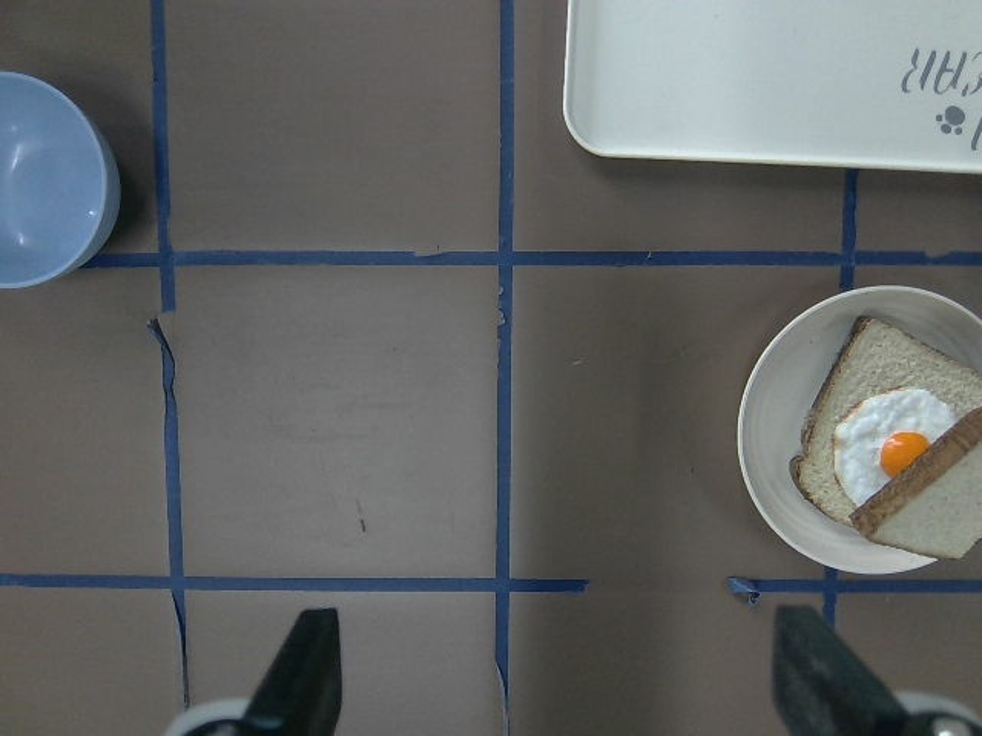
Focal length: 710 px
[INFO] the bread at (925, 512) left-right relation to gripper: Right.
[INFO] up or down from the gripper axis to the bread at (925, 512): Down.
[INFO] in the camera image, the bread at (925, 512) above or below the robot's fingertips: Above.
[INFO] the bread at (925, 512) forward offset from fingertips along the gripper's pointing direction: 275 mm.
